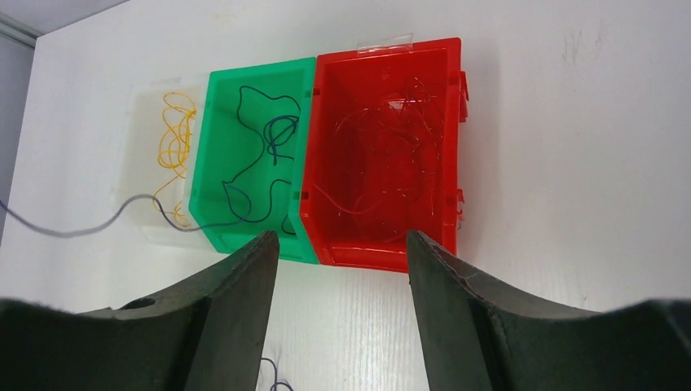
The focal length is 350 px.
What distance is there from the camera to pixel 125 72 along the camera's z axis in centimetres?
53.8

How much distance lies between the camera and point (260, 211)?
389 mm

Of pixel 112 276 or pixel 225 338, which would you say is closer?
pixel 225 338

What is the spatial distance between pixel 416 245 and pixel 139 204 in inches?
15.16

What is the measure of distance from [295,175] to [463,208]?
0.491 ft

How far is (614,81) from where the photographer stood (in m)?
0.283

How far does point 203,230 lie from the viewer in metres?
0.347

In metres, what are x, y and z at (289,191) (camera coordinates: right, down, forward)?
(-0.058, -0.005, 0.378)

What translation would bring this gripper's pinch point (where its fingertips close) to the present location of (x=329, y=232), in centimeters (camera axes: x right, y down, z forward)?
(-1.1, 1.5, 15.9)

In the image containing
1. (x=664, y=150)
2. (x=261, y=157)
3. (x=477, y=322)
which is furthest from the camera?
(x=261, y=157)

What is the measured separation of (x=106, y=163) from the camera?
20.38 inches

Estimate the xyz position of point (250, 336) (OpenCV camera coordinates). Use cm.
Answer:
(-2.8, 4.2, 10.7)

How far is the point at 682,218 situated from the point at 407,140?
21.4 cm

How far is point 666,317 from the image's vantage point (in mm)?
33

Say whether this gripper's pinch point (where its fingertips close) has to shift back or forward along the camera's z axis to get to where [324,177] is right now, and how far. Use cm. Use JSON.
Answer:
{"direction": "forward", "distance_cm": 14.9}

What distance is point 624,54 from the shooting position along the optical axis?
283 mm

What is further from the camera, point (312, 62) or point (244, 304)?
point (312, 62)

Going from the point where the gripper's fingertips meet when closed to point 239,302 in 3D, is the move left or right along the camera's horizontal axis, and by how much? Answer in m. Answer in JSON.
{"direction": "left", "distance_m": 0.027}

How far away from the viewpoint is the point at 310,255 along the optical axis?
316mm

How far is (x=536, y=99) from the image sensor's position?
0.995 ft

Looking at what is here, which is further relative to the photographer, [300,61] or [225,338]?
[300,61]

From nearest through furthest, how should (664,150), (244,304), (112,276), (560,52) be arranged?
1. (244,304)
2. (664,150)
3. (560,52)
4. (112,276)

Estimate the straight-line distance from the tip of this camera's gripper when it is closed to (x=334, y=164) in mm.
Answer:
173

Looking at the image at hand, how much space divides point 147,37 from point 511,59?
0.513m

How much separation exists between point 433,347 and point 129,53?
0.628 metres

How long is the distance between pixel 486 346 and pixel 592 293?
0.260 meters

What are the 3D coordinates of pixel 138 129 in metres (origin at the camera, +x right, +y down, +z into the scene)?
(-0.236, -0.078, 0.404)
